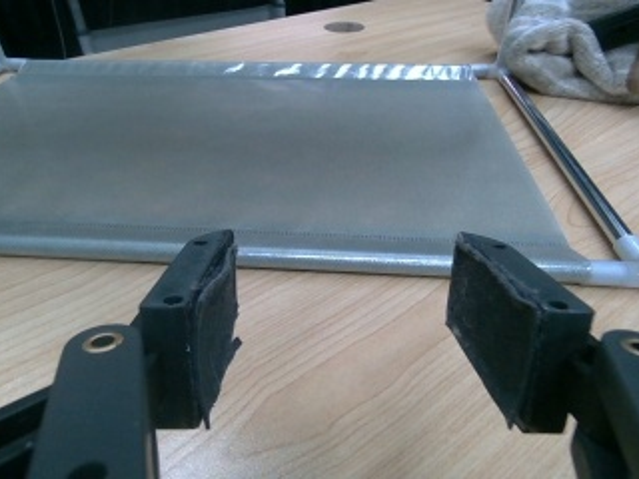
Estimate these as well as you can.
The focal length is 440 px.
Q: In the actual world, the towel at (578, 56) is how far from the spot at pixel (486, 152)? Report lengths in inches. No need to be exact.
A: 6 inches
Q: Taking depth into account, what's the distance between the spot at pixel (58, 174) and the spot at pixel (610, 160)? Report lengths in inches. No need to be exact.
A: 14 inches
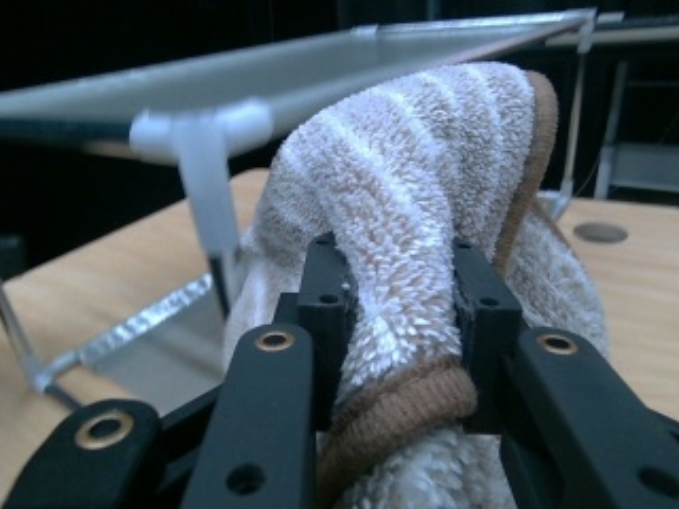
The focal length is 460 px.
Q: In the actual world, the spot at pixel (115, 389) is how far from the towel at (412, 160)? Report lengths in inches. No need to be exact.
A: 12 inches
Q: Taking depth into account, what's the distance between the spot at pixel (533, 357) and the spot at pixel (338, 215)? Report lengths in inches. No need to be exact.
A: 2 inches
